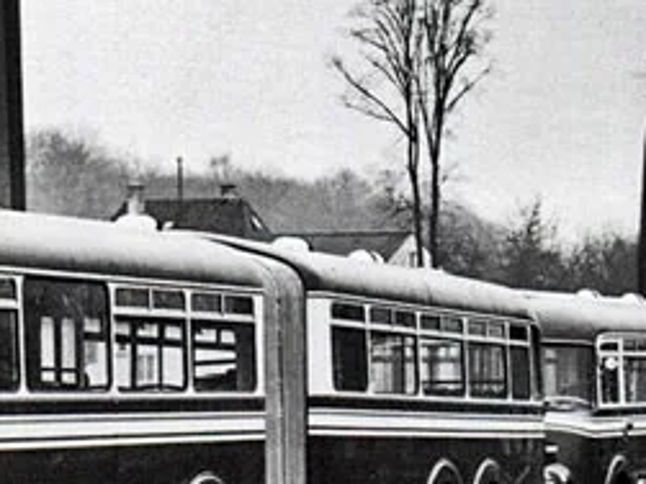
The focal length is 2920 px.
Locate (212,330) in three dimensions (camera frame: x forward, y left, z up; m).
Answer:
(19.78, 0.75, -0.60)

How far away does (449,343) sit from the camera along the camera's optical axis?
24.4 metres

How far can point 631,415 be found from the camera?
29.9 meters

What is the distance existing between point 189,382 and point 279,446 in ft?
5.34

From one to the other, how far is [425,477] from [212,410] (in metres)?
4.16

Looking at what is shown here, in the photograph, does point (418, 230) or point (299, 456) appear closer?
point (299, 456)

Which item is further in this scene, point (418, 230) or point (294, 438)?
point (418, 230)

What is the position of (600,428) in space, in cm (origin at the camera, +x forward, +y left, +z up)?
(2888, -273, -184)

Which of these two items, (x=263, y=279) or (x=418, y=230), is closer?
(x=263, y=279)

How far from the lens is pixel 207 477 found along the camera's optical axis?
19.5 metres

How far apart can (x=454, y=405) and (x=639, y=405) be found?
644cm

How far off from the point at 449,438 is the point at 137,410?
5954mm

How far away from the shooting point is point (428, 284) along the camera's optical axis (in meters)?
24.2

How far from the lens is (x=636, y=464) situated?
3000 centimetres

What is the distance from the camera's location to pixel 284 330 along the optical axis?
21.0 meters

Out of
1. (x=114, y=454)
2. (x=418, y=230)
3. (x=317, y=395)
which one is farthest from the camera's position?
(x=418, y=230)

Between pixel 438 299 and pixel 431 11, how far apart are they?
175ft

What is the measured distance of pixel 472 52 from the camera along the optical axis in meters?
76.7

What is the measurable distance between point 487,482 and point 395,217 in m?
54.3

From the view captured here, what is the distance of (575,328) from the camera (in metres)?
28.8

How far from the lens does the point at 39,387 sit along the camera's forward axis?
56.4 ft

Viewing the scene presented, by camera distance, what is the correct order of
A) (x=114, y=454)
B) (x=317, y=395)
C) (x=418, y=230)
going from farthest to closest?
(x=418, y=230)
(x=317, y=395)
(x=114, y=454)

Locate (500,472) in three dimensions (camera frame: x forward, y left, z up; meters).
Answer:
(25.30, -1.53, -1.99)
